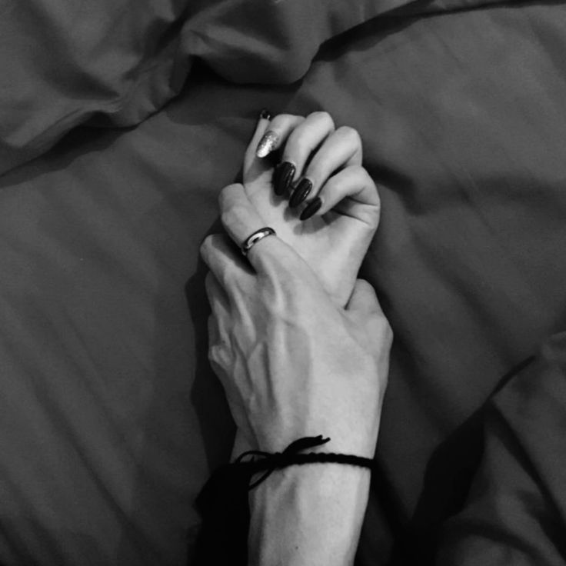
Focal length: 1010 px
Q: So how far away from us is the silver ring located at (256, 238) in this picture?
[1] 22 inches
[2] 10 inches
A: 1
